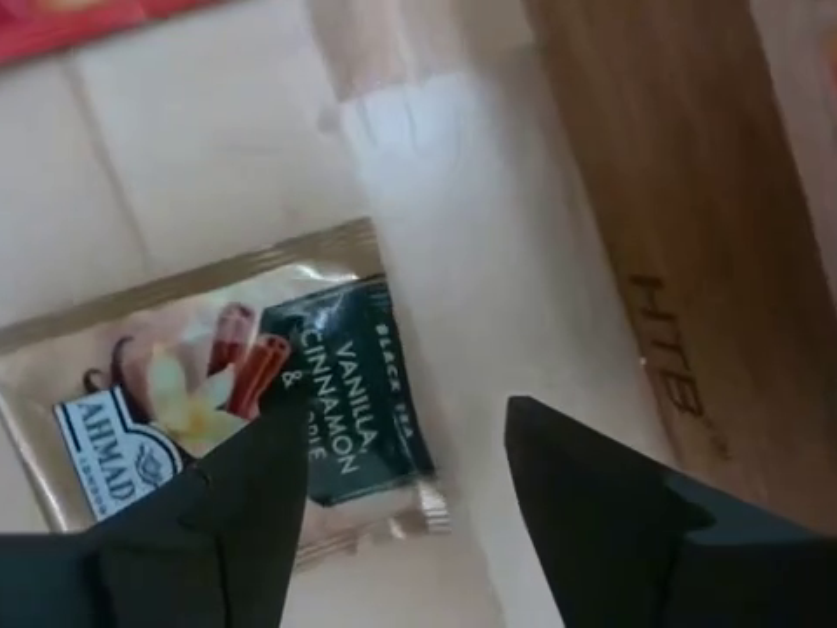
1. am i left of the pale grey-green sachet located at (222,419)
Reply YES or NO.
NO.
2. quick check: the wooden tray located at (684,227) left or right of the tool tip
Right.
